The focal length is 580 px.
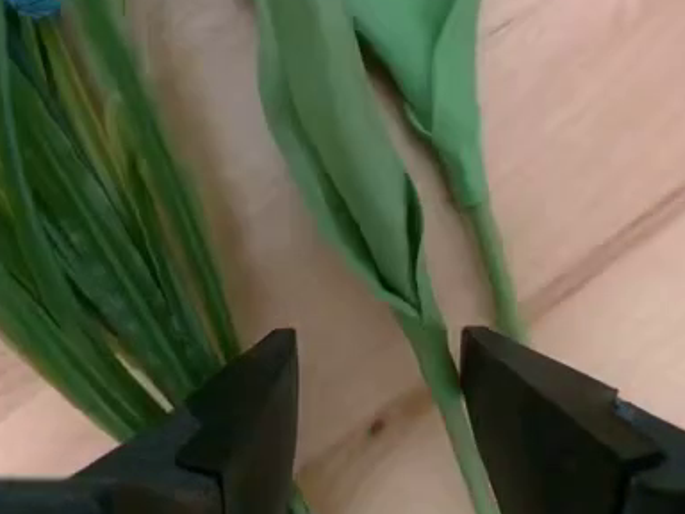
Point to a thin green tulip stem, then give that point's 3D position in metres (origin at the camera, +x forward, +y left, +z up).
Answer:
(450, 422), at (0.121, -0.022, -0.034)

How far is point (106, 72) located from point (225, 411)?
68 mm

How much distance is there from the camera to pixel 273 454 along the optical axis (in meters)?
0.081

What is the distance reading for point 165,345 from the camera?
0.109 m

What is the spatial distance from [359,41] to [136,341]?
7.0 cm

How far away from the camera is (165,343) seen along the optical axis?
10.9cm

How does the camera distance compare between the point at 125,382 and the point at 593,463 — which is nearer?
the point at 593,463

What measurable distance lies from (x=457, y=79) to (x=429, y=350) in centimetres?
5.3

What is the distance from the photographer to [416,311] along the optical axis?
113mm

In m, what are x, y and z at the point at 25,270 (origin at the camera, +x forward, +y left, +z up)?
(0.097, 0.055, -0.002)

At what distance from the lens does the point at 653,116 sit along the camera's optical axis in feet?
0.388

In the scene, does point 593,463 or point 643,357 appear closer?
point 593,463

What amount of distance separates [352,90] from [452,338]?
0.177ft

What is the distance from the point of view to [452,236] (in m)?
0.118

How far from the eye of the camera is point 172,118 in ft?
0.377

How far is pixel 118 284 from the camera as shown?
0.346 ft

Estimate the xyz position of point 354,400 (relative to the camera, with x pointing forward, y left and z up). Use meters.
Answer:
(0.120, -0.002, -0.030)
